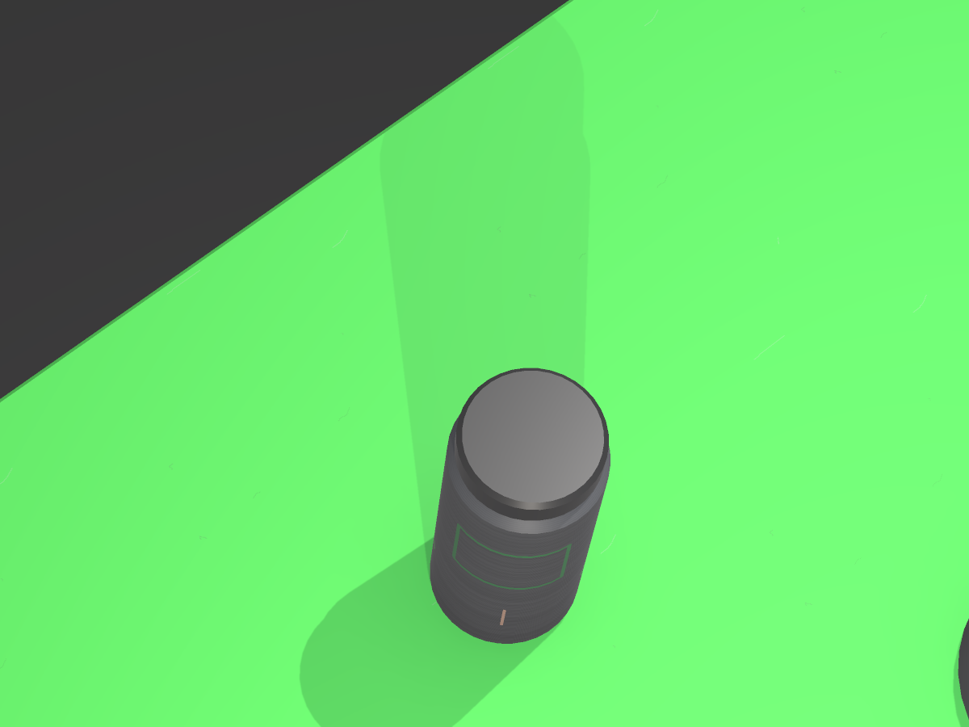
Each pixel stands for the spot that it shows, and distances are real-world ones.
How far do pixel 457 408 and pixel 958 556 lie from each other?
0.698ft

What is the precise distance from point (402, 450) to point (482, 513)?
0.155 m

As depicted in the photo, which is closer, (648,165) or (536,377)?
(536,377)

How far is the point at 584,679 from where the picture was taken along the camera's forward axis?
4.213ft

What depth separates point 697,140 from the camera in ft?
4.539

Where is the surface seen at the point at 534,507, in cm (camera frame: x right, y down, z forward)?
(1.8, 5.1, 115.1)

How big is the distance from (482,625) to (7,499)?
199mm

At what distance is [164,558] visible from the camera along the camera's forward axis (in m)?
1.293

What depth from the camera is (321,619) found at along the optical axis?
128.7cm

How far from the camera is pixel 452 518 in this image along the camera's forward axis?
47.11 inches

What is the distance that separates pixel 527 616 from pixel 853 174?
26.1 centimetres

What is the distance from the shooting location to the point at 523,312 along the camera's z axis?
4.416 feet

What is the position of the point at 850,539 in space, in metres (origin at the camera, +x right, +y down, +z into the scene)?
(0.149, 0.072, 1.315)

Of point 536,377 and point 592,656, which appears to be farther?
point 592,656

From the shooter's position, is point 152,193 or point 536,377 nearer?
point 536,377

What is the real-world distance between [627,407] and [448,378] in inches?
2.95

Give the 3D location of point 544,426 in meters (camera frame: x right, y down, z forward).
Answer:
(0.022, 0.023, 1.162)

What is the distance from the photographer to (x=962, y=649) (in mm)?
1292

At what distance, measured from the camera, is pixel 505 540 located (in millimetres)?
1177

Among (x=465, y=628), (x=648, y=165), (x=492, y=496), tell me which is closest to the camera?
(x=492, y=496)

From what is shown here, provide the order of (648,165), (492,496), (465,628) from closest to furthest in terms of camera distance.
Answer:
(492,496) < (465,628) < (648,165)

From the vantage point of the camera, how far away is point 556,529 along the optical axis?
1.168 meters

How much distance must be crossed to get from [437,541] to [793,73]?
11.44 inches
